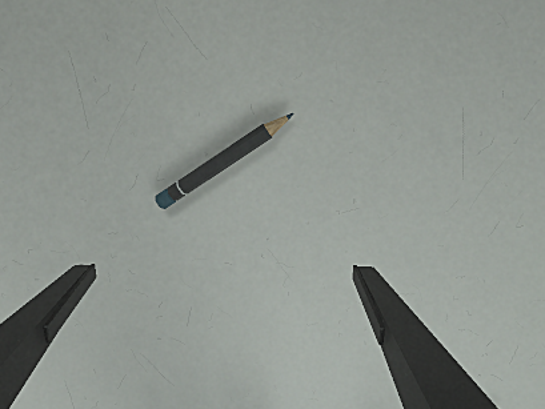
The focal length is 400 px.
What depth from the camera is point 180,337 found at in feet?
0.882

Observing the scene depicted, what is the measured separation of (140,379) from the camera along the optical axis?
0.280 meters

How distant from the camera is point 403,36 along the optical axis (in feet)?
0.673

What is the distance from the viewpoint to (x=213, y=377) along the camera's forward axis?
0.923 ft

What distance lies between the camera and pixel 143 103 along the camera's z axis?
21.2cm

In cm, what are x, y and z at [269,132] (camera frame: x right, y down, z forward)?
(-0.2, -3.9, 21.2)

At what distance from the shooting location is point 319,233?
24.5cm

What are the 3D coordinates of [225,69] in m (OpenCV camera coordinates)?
(-0.025, -0.073, 0.208)

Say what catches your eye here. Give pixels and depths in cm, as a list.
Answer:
- pencil (220, 161): 21.7 cm

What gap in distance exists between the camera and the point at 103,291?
0.254 metres

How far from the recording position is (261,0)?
7.70 inches
